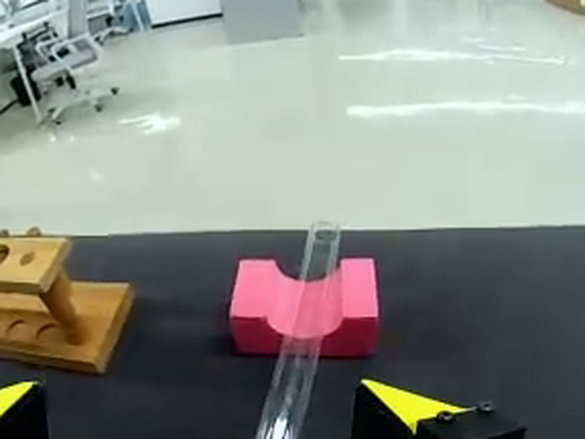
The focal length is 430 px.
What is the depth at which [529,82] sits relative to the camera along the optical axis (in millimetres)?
2545

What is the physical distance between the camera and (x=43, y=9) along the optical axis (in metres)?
3.367

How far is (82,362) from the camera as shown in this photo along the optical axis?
229 millimetres

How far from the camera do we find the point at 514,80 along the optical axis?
257.1cm

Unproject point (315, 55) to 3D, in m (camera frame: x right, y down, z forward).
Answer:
(0.211, -1.236, 3.106)

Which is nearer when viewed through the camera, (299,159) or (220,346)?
(220,346)

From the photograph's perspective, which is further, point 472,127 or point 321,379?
point 472,127

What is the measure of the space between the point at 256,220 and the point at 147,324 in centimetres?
138.7

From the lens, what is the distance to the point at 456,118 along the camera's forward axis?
7.183 feet

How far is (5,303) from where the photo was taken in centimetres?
26.3

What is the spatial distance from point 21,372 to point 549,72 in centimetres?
352.1

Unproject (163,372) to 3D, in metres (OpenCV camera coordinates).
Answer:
(-0.074, 0.091, 0.235)

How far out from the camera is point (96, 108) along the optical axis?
9.237ft

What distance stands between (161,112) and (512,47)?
2.846 metres

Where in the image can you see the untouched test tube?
[277,393]

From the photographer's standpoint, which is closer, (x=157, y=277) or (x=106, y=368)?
(x=106, y=368)

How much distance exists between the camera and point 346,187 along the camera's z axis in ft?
5.815

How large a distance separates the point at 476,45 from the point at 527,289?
136.75 inches
